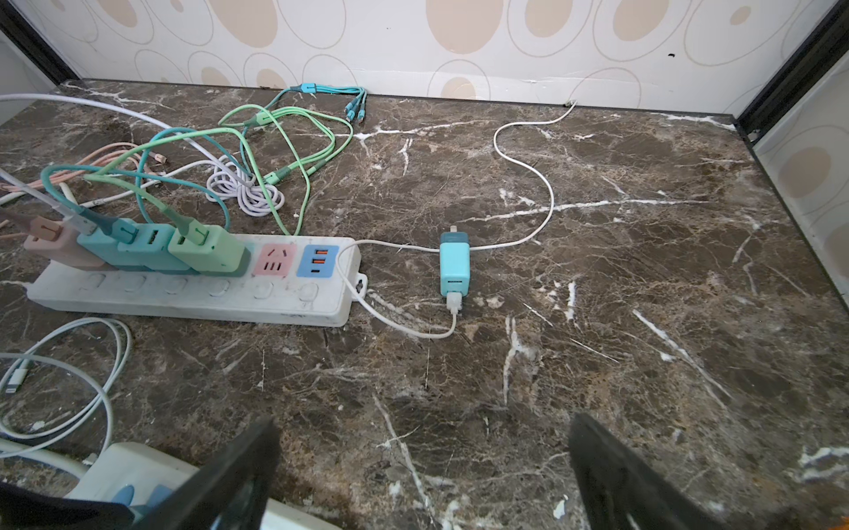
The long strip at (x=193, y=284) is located 277 mm from the end effector's fingertips.
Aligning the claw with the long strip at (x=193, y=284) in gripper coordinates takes 209 mm left and 52 mm down.
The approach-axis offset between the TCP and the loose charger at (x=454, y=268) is 166 mm.
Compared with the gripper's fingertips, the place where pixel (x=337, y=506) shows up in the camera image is lower.
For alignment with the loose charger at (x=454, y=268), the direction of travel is right.
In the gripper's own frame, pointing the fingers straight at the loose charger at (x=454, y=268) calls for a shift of 29 mm right and 33 mm down.
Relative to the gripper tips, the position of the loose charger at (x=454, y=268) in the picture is higher.
